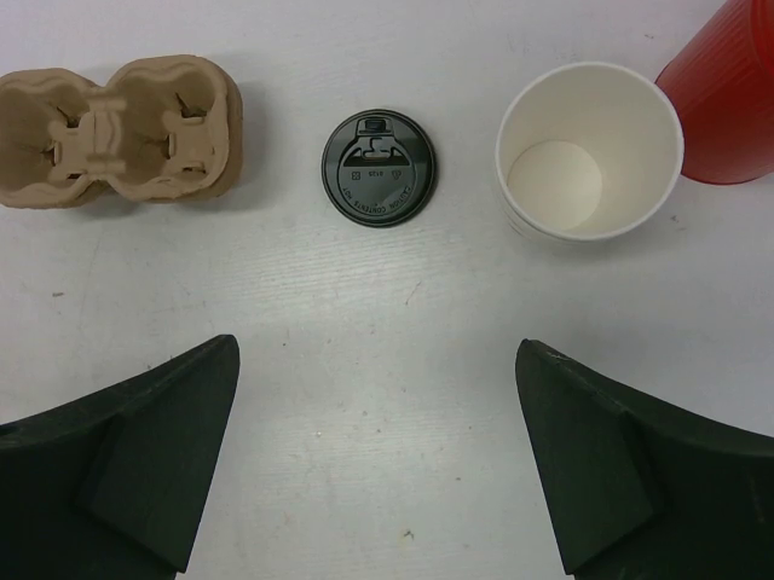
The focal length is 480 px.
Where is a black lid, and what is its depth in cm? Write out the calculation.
Location: (377, 157)
Edges: (378, 110), (378, 226)
Size in the image = 226 - 110 = 116 px
True size: about 8.6 cm
Distance = focal length * true size / size in the image = 480 * 8.6 / 116 = 35.6 cm
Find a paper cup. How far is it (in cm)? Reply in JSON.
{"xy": [589, 139], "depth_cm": 29.8}
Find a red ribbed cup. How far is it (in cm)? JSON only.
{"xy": [718, 81], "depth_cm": 25.3}
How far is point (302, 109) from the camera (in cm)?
39.3
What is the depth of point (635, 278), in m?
0.35
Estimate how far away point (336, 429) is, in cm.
38.8
